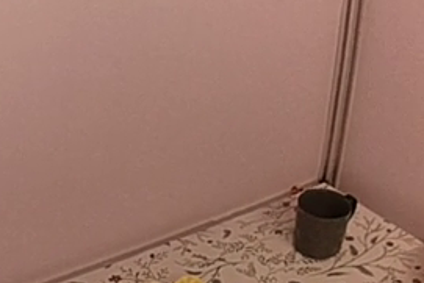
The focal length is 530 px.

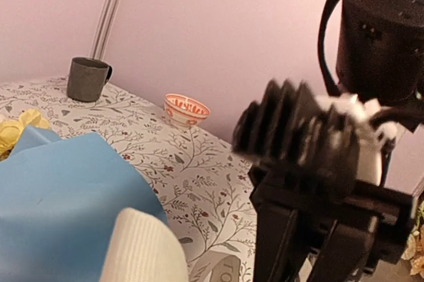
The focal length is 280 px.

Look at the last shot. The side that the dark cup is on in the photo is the left.
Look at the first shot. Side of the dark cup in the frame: right.
